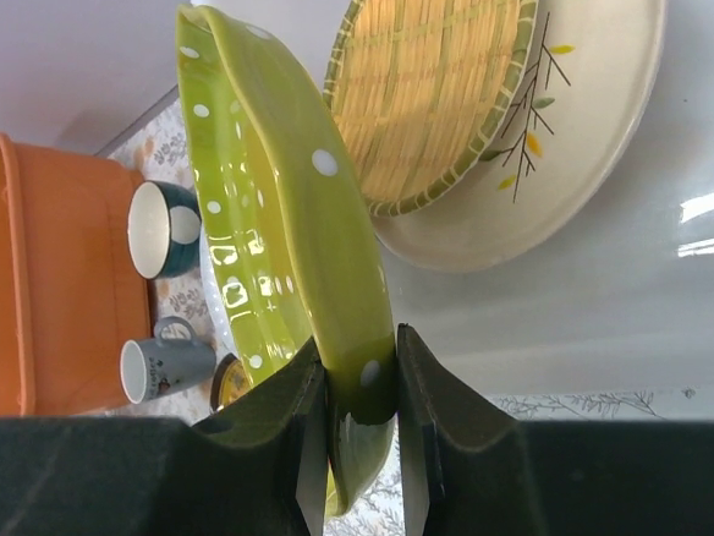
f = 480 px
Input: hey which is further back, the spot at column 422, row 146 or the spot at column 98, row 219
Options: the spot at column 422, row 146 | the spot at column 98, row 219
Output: the spot at column 98, row 219
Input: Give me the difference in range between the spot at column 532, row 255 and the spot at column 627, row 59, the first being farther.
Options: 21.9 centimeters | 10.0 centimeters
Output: 10.0 centimeters
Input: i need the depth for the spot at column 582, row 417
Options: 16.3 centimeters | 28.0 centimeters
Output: 28.0 centimeters
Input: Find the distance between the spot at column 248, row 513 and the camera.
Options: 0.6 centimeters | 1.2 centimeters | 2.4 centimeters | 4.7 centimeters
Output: 4.7 centimeters
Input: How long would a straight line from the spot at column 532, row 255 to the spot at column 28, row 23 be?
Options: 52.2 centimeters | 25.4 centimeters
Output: 52.2 centimeters
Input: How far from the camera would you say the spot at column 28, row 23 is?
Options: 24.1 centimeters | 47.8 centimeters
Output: 47.8 centimeters
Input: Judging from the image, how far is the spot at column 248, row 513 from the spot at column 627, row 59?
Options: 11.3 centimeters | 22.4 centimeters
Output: 22.4 centimeters
